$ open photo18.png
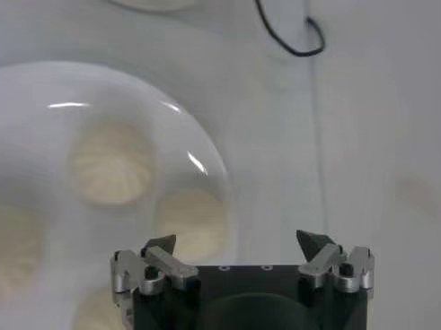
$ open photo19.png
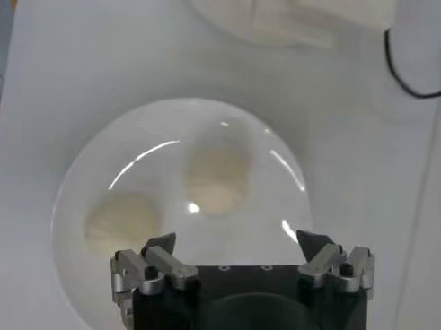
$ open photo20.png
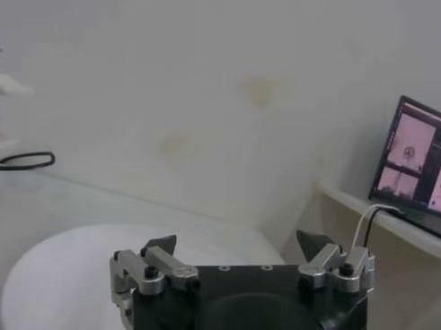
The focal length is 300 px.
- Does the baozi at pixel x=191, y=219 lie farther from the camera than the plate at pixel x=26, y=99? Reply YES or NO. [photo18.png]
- YES
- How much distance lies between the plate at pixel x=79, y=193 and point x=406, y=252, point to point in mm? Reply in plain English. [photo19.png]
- The 3D distance between the plate at pixel x=79, y=193 and point x=406, y=252 comes to 501 mm.
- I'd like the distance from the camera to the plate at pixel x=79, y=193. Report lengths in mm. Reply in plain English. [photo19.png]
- The distance from the camera to the plate at pixel x=79, y=193 is 332 mm.
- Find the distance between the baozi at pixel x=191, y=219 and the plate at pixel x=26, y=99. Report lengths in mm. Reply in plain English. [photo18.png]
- The actual distance between the baozi at pixel x=191, y=219 and the plate at pixel x=26, y=99 is close to 201 mm.
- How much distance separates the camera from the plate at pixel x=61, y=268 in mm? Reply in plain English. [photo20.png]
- From where the picture was taken, the plate at pixel x=61, y=268 is about 336 mm away.
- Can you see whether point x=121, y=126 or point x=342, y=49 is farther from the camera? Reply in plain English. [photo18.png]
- Of the two, point x=121, y=126 and point x=342, y=49, the farther is point x=342, y=49.
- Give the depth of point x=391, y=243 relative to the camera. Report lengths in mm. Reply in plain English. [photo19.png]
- The distance between the lens and point x=391, y=243 is 469 mm.
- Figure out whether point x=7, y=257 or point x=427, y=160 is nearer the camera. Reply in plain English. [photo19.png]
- The nearer to the camera, of point x=427, y=160 and point x=7, y=257, is point x=7, y=257.
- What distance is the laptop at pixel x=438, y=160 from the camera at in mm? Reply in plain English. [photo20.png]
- The laptop at pixel x=438, y=160 appears at a camera distance of 726 mm.
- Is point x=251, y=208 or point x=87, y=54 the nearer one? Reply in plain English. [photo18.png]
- Looking at point x=251, y=208 and point x=87, y=54, the camera sits closer to point x=87, y=54.
